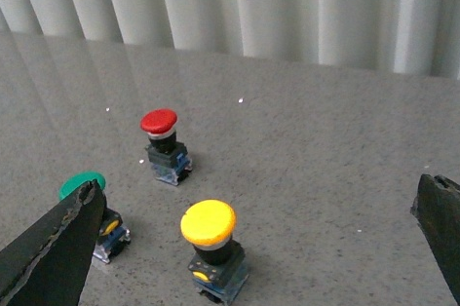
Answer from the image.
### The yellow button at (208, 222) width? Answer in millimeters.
I'd put it at 39 mm.

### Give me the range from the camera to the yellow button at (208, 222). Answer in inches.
Approximately 11 in.

